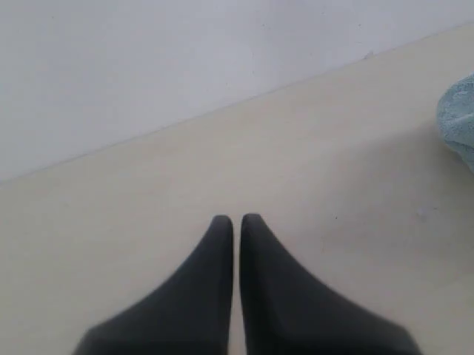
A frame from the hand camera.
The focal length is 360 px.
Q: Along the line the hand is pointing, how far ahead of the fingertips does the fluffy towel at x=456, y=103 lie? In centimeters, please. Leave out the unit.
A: 28.9
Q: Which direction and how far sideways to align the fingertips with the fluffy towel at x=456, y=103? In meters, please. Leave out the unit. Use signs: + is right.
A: 0.234
